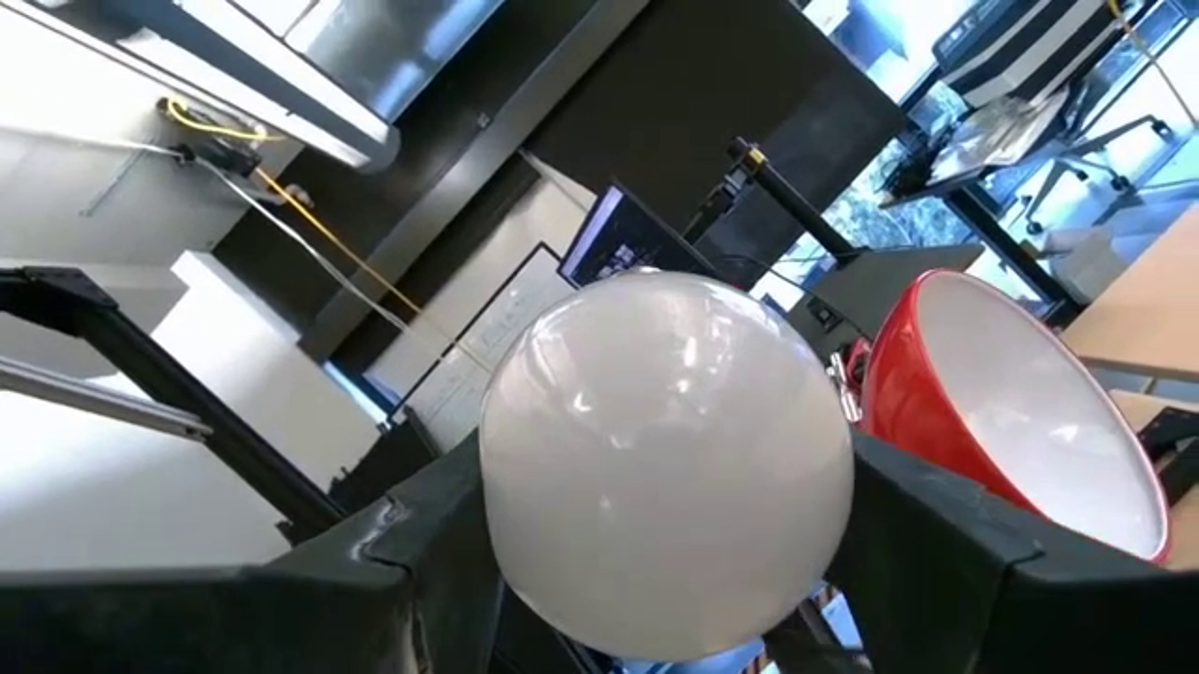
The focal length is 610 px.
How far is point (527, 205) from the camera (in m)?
3.33
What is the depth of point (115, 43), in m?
1.14
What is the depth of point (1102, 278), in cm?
223.2
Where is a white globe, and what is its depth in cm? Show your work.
Position in the image: (664, 429)
Edges: (482, 467), (851, 467)
Apparent size = 851 - 482 = 369 px
Physical size ≈ 5.0 cm
Depth = focal length * physical size / apparent size = 610 * 5.0 / 369 = 8.3 cm
